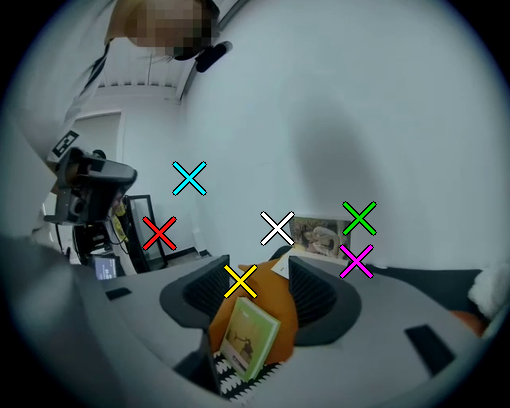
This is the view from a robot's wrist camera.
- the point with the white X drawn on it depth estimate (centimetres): 53
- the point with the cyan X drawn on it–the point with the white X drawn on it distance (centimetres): 159
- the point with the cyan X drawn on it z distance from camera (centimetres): 160
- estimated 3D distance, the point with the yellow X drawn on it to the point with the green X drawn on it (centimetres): 105
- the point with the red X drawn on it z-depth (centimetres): 149
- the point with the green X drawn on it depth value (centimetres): 28
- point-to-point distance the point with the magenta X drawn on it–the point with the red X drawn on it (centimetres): 217
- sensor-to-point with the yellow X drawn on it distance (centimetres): 95
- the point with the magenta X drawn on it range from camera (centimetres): 29
